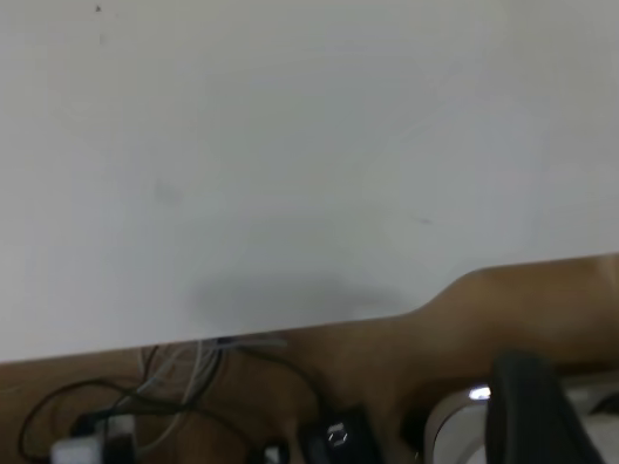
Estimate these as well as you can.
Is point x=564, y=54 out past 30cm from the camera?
yes
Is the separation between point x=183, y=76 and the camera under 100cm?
yes
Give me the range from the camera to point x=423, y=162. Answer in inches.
approximately 19.2in
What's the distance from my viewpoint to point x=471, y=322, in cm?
approximately 85.3cm
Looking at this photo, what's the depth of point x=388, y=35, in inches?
approximately 19.5in
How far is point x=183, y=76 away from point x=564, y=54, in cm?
approximately 26.1cm
